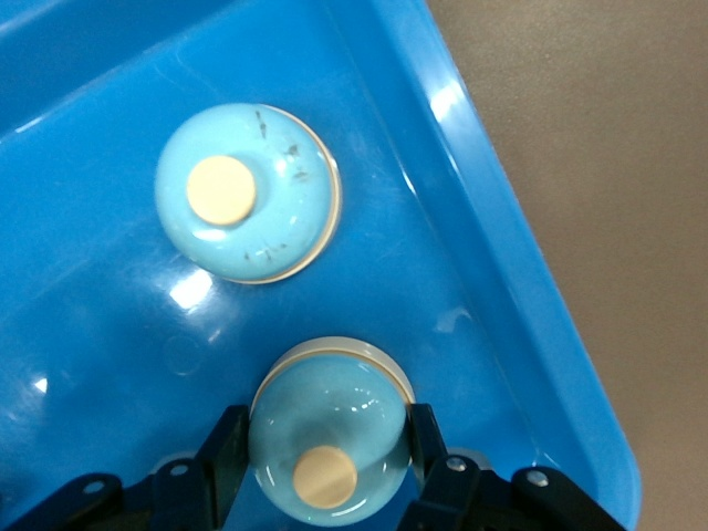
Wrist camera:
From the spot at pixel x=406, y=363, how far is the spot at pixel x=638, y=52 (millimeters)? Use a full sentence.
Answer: As the crow flies, the spot at pixel x=406, y=363 to the spot at pixel x=638, y=52 is 146 millimeters.
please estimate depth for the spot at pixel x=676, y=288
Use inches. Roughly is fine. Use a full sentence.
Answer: The spot at pixel x=676, y=288 appears at a camera distance of 7 inches.
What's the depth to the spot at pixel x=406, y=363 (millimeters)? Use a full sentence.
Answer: The spot at pixel x=406, y=363 lies at roughly 170 millimeters from the camera.
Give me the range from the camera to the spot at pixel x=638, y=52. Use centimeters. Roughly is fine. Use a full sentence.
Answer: Along the camera's viewing axis, the spot at pixel x=638, y=52 is 16 centimeters out.
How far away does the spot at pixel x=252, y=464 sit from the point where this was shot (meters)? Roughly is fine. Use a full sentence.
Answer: The spot at pixel x=252, y=464 sits 0.15 meters from the camera.
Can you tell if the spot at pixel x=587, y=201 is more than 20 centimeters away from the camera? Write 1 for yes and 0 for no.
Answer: 0
